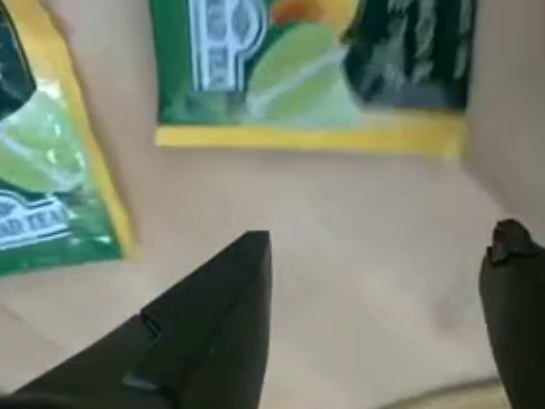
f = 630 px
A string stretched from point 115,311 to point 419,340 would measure 9.1 cm.
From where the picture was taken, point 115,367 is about 6.4 cm away.
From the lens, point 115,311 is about 19.7 cm away.
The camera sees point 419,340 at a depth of 18.3 cm.
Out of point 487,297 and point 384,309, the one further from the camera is point 384,309.
